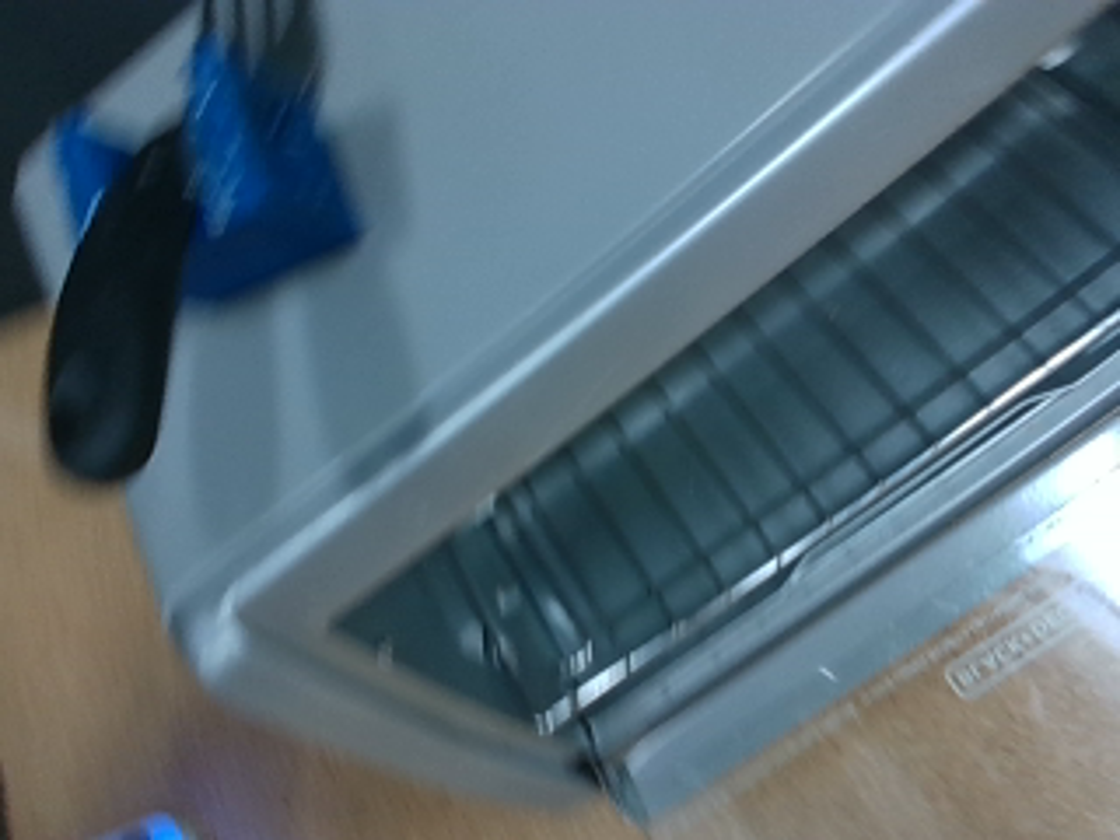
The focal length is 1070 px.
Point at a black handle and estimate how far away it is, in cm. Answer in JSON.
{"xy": [113, 320], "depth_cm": 19.2}
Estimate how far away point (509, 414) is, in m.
0.232
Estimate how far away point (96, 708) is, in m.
0.574
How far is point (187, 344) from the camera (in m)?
0.275
